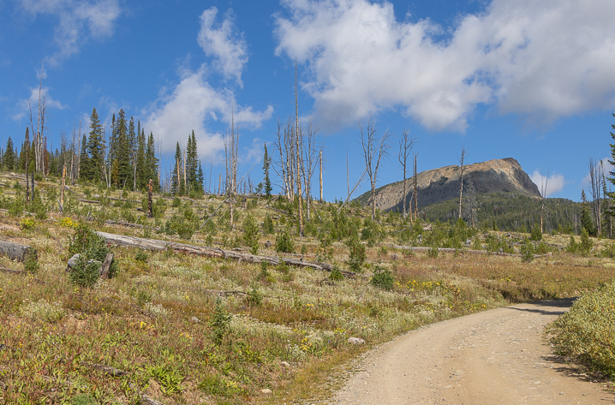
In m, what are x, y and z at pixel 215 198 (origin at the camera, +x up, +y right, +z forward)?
(0.68, -13.85, 73.13)

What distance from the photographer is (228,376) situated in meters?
11.0

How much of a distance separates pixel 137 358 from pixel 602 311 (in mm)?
12201

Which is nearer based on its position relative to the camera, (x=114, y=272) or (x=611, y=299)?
(x=611, y=299)

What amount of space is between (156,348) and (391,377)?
5685mm

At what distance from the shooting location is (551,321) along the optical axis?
61.1ft

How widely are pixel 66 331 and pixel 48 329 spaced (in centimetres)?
35

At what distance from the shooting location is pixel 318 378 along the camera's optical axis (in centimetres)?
1206

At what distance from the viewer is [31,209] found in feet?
113

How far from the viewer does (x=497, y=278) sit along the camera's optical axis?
33.6 metres

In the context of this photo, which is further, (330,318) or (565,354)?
(330,318)

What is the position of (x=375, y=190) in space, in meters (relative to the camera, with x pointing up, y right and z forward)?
(1.65, 9.89, 63.45)

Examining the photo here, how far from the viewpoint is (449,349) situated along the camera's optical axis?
47.0 feet

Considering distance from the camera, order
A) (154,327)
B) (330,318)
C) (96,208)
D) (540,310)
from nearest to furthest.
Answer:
(154,327), (330,318), (540,310), (96,208)

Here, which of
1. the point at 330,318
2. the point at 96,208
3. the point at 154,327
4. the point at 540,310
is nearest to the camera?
the point at 154,327

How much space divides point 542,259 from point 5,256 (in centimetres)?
4666

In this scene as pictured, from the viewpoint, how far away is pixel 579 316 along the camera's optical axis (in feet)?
43.5

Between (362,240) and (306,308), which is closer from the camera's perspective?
(306,308)

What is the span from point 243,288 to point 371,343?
6.91m

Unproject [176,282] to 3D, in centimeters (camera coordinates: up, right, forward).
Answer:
(-324, -512, 1915)

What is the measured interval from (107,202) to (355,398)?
43878 millimetres

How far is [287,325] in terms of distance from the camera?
53.0ft

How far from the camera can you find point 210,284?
66.4ft
